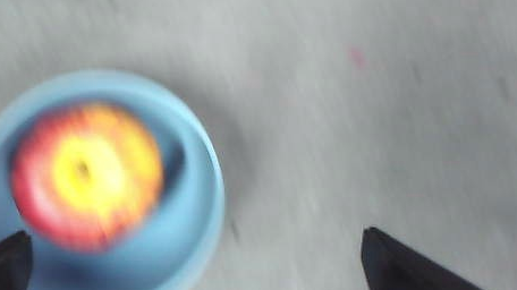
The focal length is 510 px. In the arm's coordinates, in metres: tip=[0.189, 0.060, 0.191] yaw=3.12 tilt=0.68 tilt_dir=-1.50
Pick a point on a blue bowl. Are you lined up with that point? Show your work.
Blue bowl: at (167, 278)
Where the gripper would land, going straight down: (218, 266)
Error right in the picture ~ -0.023 m
Error up in the picture ~ -0.006 m
Picture right, in the arm's axes = (cos(yaw), sin(yaw)) = (cos(3.12), sin(3.12)) = (-1.000, 0.022)
Picture up, in the arm's axes = (-sin(yaw), cos(yaw)) = (-0.022, -1.000)
Move = error right * picture right + error up * picture up = -0.023 * (-1.000, 0.022) + (-0.006) * (-0.022, -1.000) = (0.023, 0.005) m
New position = tip + move = (0.189, 0.060) + (0.023, 0.005) = (0.212, 0.065) m
Distance to move = sqrt(0.023**2 + 0.005**2) = 0.024 m
Lined up (within 0.02 m)? 0.024 >= 0.02, so no
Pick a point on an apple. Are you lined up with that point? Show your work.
Apple: at (87, 176)
Where the gripper would land, going straight down: (218, 266)
Error right in the picture ~ -0.058 m
Error up in the picture ~ 0.038 m
Picture right, in the arm's axes = (cos(yaw), sin(yaw)) = (cos(3.12), sin(3.12)) = (-1.000, 0.022)
Picture up, in the arm's axes = (-sin(yaw), cos(yaw)) = (-0.022, -1.000)
Move = error right * picture right + error up * picture up = -0.058 * (-1.000, 0.022) + 0.038 * (-0.022, -1.000) = (0.057, -0.039) m
New position = tip + move = (0.189, 0.060) + (0.057, -0.039) = (0.246, 0.021) m
Distance to move = sqrt(0.057**2 + (-0.039)**2) = 0.069 m
Lined up (within 0.02 m)? 0.069 >= 0.02, so no
